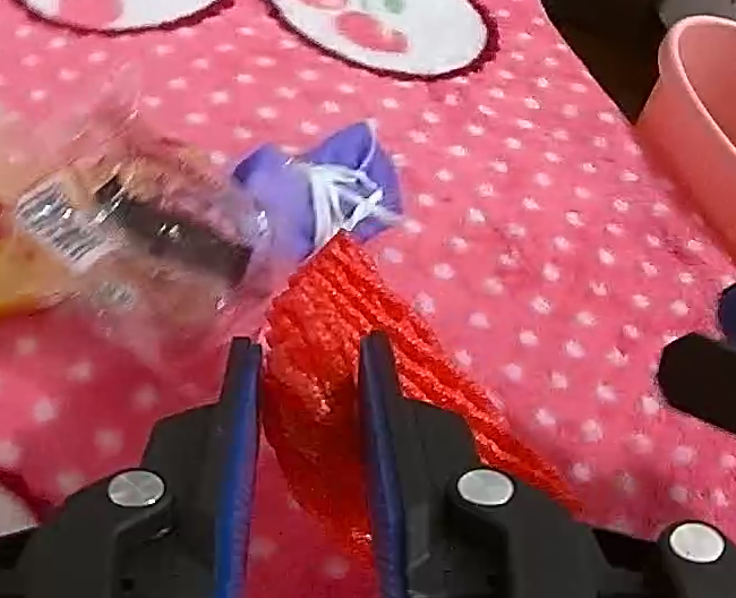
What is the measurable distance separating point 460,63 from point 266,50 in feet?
0.310

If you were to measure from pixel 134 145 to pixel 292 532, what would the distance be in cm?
11.5

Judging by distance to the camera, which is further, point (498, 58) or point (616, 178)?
point (498, 58)

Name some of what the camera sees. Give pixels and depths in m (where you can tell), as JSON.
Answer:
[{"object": "red foam net", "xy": [351, 327]}, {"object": "bench", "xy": [531, 167], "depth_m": 0.287}, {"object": "purple bag", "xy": [324, 195], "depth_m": 0.216}]

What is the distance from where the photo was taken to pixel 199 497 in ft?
0.279

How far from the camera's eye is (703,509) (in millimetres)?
209

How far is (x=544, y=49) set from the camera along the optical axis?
0.334m

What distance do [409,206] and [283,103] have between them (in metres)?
0.067

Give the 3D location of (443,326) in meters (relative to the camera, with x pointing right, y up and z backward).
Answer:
(0.025, -0.009, -0.230)

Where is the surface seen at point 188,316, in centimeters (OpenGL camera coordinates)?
(-4.4, -0.5, -17.0)

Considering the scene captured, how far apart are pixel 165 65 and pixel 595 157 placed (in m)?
0.191

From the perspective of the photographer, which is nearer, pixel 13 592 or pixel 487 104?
pixel 13 592

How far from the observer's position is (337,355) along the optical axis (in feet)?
0.437

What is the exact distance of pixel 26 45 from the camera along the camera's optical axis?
0.810 feet

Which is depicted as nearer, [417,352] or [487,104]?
[417,352]

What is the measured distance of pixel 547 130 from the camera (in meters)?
0.304

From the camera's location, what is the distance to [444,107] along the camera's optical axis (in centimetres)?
29.5

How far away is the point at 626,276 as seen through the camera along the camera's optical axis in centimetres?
26.3
